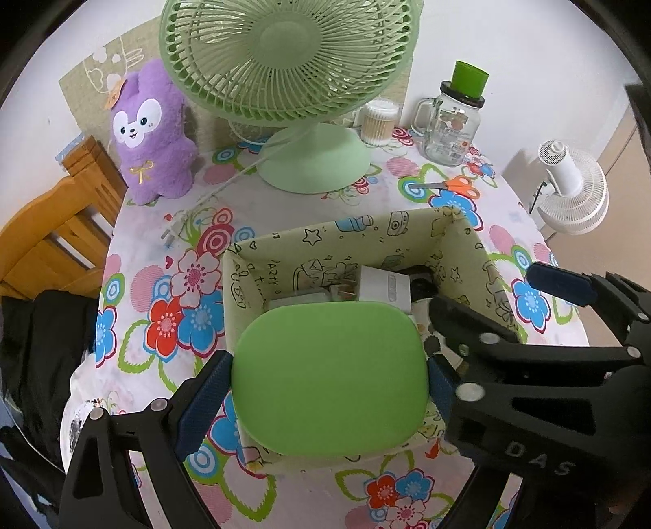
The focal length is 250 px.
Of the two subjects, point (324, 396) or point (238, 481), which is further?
point (238, 481)

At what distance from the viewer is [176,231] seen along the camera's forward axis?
0.952 ft

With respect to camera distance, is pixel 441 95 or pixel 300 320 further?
pixel 441 95

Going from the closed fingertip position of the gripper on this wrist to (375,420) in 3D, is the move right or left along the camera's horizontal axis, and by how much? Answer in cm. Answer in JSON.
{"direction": "right", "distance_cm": 2.1}

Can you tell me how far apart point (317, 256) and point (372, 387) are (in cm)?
11.3

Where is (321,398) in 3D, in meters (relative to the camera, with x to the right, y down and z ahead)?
(-0.003, 0.048, 0.098)

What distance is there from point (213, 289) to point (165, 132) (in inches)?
9.13

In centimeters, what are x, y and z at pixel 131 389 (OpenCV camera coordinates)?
(-22.5, 12.1, 20.1)

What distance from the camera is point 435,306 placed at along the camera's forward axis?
0.110 meters

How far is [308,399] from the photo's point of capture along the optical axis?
3.84 inches

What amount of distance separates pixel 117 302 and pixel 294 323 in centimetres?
29.7

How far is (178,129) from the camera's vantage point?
25.5 centimetres

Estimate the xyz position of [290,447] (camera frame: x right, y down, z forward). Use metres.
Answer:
(-0.016, 0.070, 0.090)

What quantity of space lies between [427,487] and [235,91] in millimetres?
403

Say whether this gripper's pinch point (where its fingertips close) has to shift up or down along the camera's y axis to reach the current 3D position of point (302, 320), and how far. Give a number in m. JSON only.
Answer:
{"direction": "up", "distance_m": 0.018}

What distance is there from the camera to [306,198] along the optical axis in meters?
0.315

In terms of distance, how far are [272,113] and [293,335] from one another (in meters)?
0.204

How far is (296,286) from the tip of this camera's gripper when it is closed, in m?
0.097

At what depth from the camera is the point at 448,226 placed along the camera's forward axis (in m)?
0.192

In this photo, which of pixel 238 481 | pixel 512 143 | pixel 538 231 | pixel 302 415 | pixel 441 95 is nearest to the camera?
pixel 302 415

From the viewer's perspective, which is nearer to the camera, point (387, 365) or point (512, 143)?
point (387, 365)

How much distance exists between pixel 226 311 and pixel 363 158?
310 mm

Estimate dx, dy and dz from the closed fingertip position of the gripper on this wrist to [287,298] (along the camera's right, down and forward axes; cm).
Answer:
(-3.5, -2.2, 8.2)

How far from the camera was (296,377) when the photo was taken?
0.333 feet

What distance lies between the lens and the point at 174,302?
24.9cm

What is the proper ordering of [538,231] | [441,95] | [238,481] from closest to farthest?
[238,481] → [441,95] → [538,231]

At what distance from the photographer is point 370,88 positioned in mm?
183
